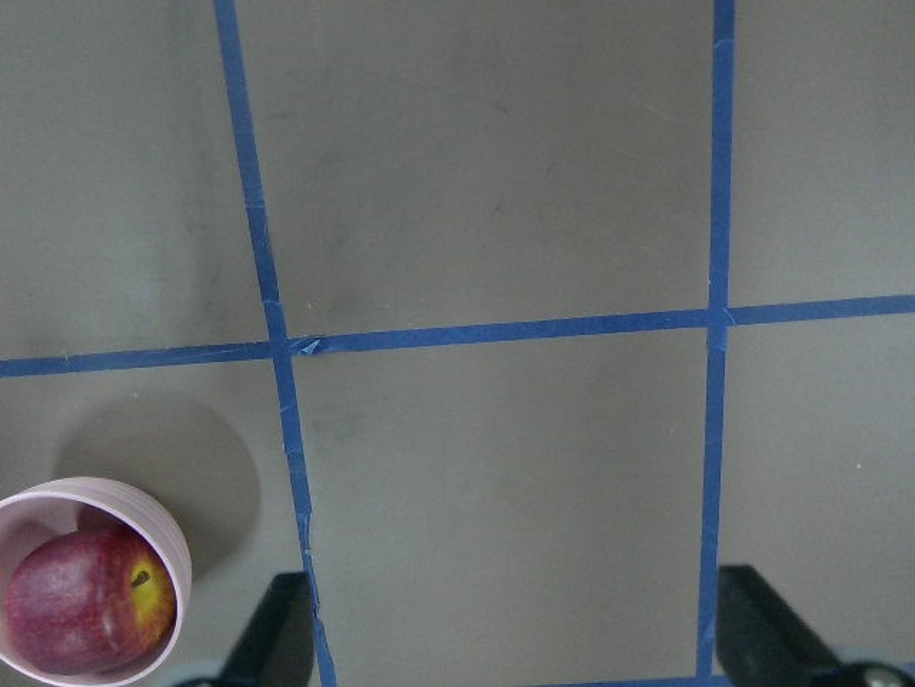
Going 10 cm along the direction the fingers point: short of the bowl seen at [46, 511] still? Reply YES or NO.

YES

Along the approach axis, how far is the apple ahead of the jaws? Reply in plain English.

That'd be 15.3 cm.

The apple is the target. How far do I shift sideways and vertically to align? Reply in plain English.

19.4 cm left and 8.2 cm down in the tool frame.

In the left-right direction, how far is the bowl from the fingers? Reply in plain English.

Just about 24.8 cm left.

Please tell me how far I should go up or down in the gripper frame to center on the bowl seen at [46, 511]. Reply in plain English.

The gripper's vertical error to the bowl seen at [46, 511], expressed in its own frame, is 5.8 cm down.

